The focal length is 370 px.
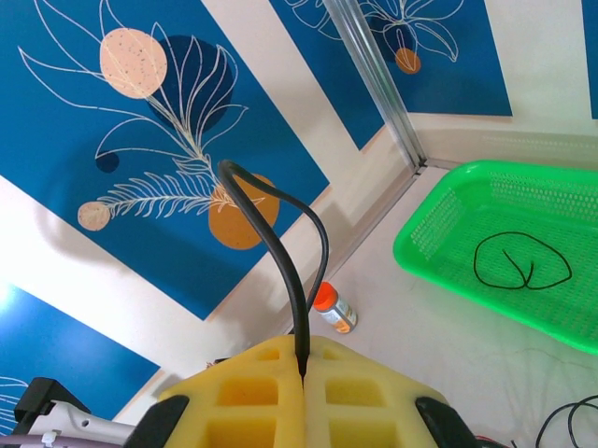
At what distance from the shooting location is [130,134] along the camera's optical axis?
0.60m

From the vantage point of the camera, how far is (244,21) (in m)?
0.65

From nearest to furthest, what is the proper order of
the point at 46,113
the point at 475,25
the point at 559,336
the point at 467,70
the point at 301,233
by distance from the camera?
the point at 559,336, the point at 46,113, the point at 475,25, the point at 467,70, the point at 301,233

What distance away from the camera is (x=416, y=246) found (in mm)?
681

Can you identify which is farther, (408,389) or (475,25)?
(475,25)

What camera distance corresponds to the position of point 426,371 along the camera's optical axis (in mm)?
582

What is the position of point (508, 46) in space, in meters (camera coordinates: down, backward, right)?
(-0.279, -0.570, 0.332)

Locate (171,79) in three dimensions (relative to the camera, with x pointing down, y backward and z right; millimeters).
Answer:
(-243, -614, -212)

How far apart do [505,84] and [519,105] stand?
0.05 meters

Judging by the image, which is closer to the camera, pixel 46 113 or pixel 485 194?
pixel 46 113

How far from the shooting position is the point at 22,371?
2.017ft

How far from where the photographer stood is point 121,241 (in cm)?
64.2

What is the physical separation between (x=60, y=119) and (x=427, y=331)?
2.226 feet

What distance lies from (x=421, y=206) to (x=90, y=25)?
0.62 meters

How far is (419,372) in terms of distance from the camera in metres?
0.58

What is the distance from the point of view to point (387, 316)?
68.8cm

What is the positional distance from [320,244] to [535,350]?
1.584 ft

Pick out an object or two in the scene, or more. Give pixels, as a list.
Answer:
- black cable [291,271]
